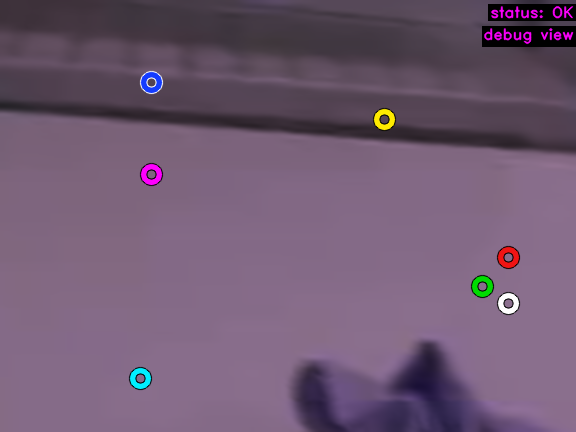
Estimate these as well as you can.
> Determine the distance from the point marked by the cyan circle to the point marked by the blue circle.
67.1cm.
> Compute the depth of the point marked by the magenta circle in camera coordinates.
54.1cm.
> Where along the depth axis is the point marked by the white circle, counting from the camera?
43.1cm.
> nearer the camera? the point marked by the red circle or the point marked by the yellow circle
The point marked by the red circle.
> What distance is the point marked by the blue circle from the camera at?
98.2cm.
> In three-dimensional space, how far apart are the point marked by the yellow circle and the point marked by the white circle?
60.8cm.
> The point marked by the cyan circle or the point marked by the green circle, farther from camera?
The point marked by the green circle.
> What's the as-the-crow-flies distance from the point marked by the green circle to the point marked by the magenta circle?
20.1cm.
